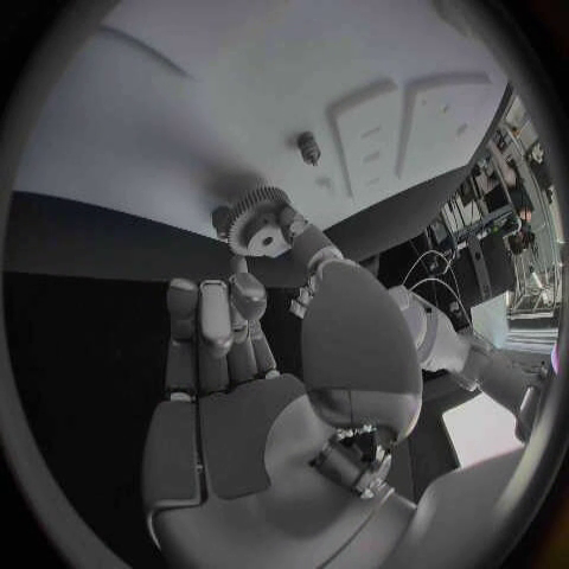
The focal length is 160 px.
Let me know whether the short peg near (x=308, y=145) is farther from the camera than 20 cm. Write 1 for yes and 0 for no.
Answer:
0
What depth does the camera see pixel (x=315, y=187) at in centimetres?
Answer:
16
Does pixel (x=323, y=181) sit beyond the 30 cm mark from the camera? Write 1 for yes and 0 for no.
Answer:
0
Compared with pixel (x=410, y=172), is pixel (x=270, y=262) closer to the camera? Write 1 for yes and 0 for no.
Answer:
0
